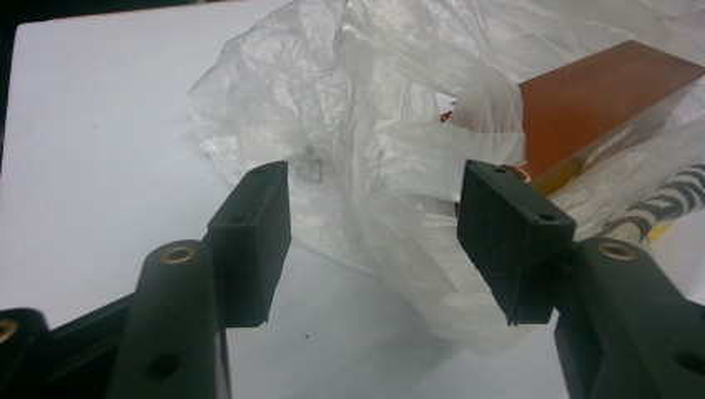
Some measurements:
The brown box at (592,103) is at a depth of one hundred seventy-seven millimetres.
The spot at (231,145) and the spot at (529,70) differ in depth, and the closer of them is the spot at (231,145).
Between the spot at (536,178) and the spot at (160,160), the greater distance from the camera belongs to the spot at (160,160).
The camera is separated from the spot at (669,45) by two hundred fifty-one millimetres.
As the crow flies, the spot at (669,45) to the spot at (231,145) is three hundred three millimetres.
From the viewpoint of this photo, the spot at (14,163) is one hundred ninety-five millimetres away.
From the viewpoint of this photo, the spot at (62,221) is one hundred seventy-two millimetres away.
